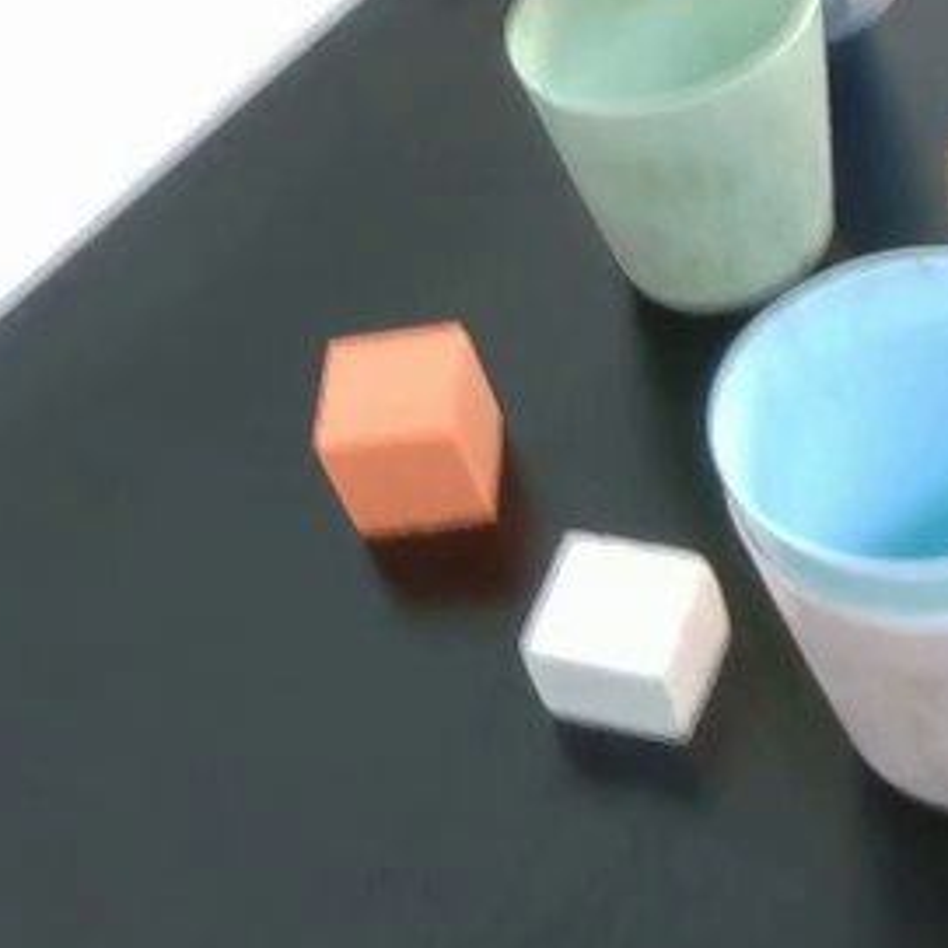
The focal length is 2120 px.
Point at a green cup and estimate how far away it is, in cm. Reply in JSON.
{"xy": [666, 152], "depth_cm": 51.8}
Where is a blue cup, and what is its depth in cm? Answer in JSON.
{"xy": [928, 421], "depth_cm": 42.6}
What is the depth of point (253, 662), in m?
0.531
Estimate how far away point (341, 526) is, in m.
0.557
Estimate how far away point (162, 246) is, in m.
0.672
